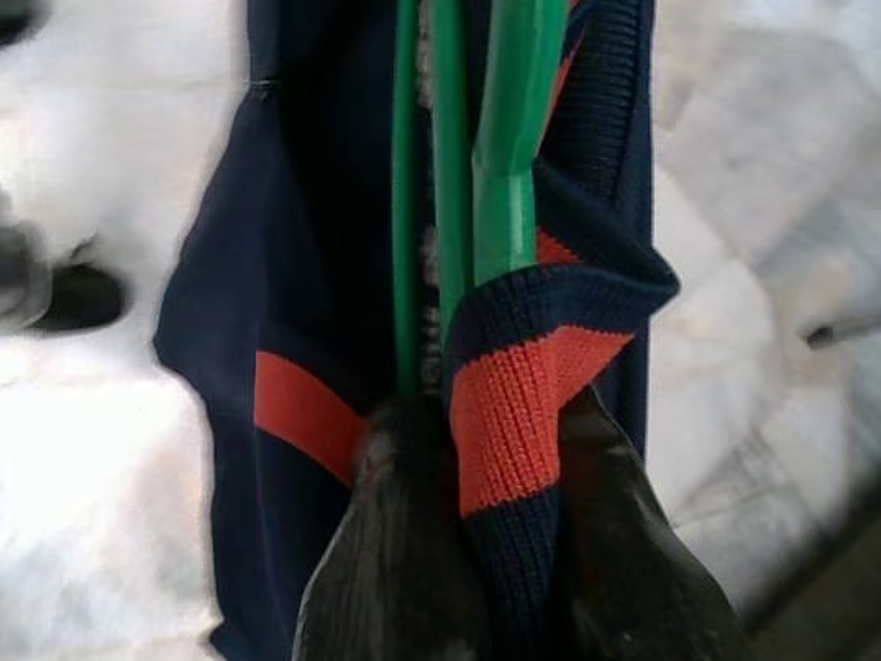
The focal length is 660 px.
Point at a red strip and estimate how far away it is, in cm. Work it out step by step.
Pixel: (301, 410)
Endpoints: (288, 443), (326, 385)
Apparent span = √((326 - 288)² + (443 - 385)²) = 69 px
True span ≈ 1.1 cm
Distance = focal length × true span / apparent span = 660 × 1.1 / 69 = 10.5 cm
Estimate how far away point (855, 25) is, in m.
0.90
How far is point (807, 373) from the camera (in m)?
0.96
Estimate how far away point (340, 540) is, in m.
0.06
